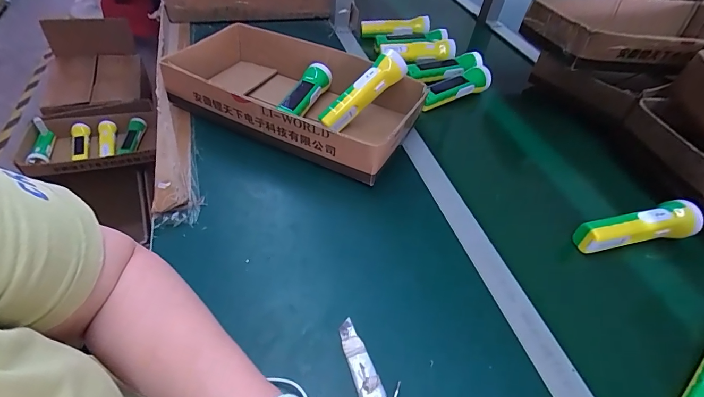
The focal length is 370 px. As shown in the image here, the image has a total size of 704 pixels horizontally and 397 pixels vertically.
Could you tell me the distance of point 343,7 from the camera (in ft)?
3.061

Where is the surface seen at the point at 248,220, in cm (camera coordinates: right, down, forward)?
(-14.3, 3.0, 50.8)

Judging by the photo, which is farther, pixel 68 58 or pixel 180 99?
pixel 68 58

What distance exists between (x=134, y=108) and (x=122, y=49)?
1.645 feet

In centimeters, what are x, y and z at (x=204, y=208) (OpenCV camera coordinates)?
(-20.9, 1.4, 51.7)

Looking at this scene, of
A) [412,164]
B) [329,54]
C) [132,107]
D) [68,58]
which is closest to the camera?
[412,164]

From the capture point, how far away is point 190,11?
0.884m

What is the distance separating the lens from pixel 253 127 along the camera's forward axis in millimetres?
596

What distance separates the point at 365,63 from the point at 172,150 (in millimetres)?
363

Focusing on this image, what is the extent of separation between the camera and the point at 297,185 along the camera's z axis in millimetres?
578

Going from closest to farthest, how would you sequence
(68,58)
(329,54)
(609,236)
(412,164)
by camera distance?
1. (609,236)
2. (412,164)
3. (329,54)
4. (68,58)

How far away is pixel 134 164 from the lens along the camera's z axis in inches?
43.62

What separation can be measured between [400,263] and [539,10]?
698 mm

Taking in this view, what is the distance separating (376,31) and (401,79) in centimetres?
37.5

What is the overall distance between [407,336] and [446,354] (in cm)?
4.3

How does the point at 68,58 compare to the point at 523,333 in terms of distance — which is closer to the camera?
the point at 523,333

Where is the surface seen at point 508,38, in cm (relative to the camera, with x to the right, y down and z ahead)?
(46.1, -47.2, 113.0)

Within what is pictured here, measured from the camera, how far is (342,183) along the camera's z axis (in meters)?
0.577

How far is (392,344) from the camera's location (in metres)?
0.408

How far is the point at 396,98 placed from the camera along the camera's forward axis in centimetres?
68.1

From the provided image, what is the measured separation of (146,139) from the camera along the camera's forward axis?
120.0cm

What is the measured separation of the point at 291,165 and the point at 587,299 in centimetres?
46.3

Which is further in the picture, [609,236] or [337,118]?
[337,118]
